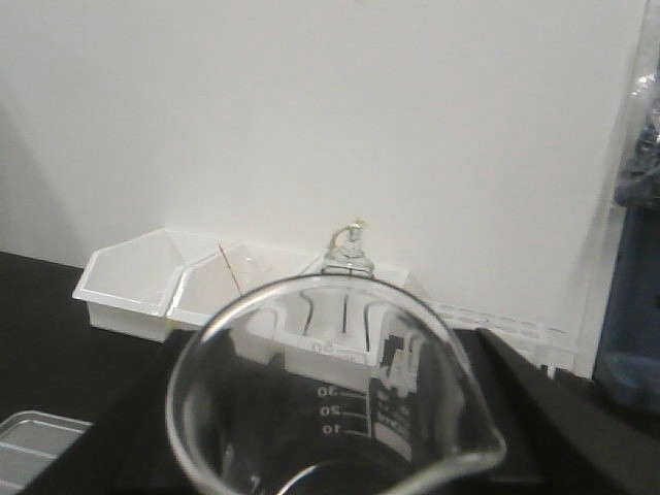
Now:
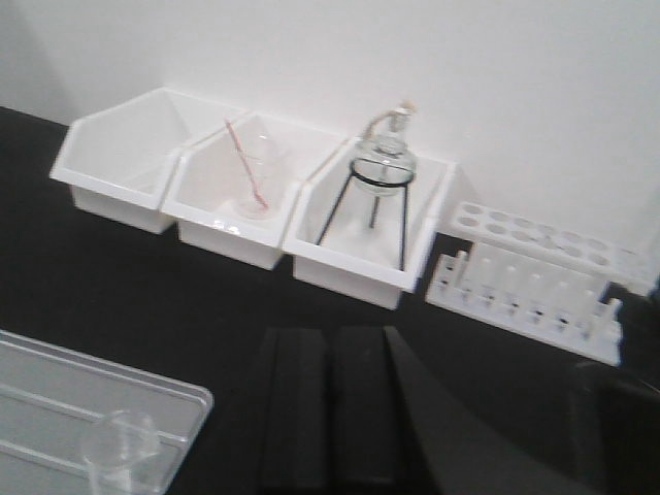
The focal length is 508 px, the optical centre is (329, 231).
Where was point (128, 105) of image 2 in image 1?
[138, 240]
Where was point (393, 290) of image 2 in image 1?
[364, 373]
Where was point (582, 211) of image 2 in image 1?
[517, 304]
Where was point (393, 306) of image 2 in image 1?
[365, 389]
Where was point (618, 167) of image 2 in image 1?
[536, 264]
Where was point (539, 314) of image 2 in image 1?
hidden
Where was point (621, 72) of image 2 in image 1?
[522, 192]
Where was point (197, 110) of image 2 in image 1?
[194, 244]
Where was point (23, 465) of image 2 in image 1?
out of view
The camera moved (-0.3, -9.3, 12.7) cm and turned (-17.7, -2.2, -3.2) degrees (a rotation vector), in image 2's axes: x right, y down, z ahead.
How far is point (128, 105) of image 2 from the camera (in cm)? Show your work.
Same point in image 1: (138, 240)
Lens distortion: small
With the camera's turn undone = (138, 240) rotated by (17.7, 2.2, 3.2) degrees = (156, 69)
Disparity in y = 69 - 105 = -36 px
Pixels from centre = 69 - 231 = -162 px
Depth = (focal length · move down - pixels from centre · move ahead) / disparity = (508 · (-9.3) - (-162) · 12.7) / (-36) = (-4724.4 - (-2057.4)) / (-36) = -2667 / (-36) = 74.1 cm
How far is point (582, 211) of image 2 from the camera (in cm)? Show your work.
Same point in image 1: (517, 304)
Lens distortion: small
With the camera's turn undone = (517, 304) rotated by (17.7, 2.2, 3.2) degrees = (540, 157)
Disparity in y = 157 - 211 = -54 px
Pixels from centre = 157 - 231 = -74 px
Depth = (focal length · move down - pixels from centre · move ahead) / disparity = (508 · (-9.3) - (-74) · 12.7) / (-54) = (-4724.4 - (-939.8)) / (-54) = -3784.6 / (-54) = 70.1 cm
